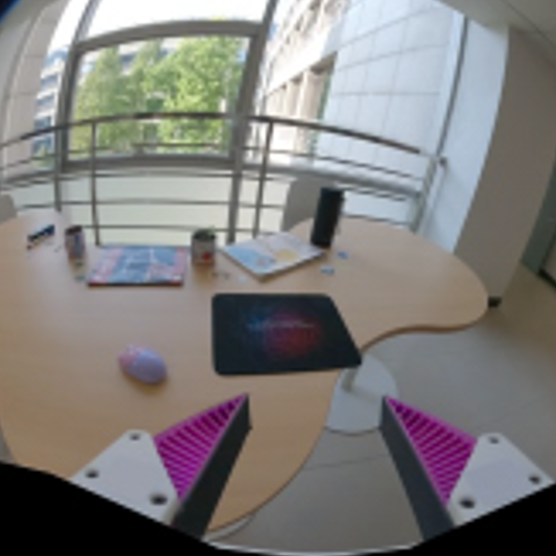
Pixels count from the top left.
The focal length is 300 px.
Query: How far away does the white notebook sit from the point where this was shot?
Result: 36.1 in
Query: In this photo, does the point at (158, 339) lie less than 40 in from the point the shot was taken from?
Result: yes
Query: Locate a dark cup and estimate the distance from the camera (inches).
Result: (202, 247), 30.6 in
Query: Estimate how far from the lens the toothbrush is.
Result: not in this picture
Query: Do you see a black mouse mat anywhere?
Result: yes
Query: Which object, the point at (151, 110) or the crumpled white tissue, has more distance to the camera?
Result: can't see any crumpled white tissue
